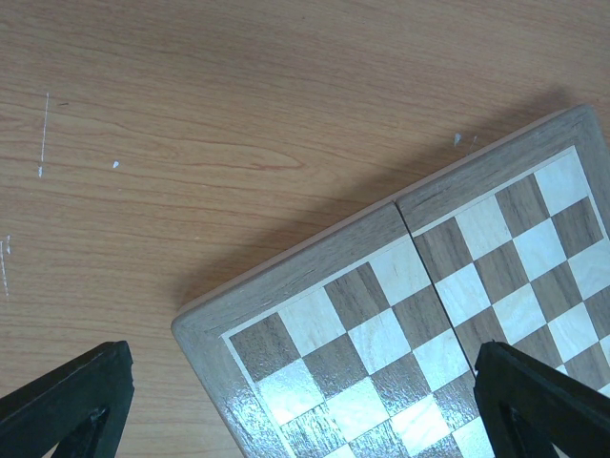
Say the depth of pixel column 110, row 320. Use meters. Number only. 0.217
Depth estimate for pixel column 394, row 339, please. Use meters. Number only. 0.219
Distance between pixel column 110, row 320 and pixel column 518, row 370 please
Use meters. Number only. 0.212
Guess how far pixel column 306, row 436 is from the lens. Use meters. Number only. 0.214
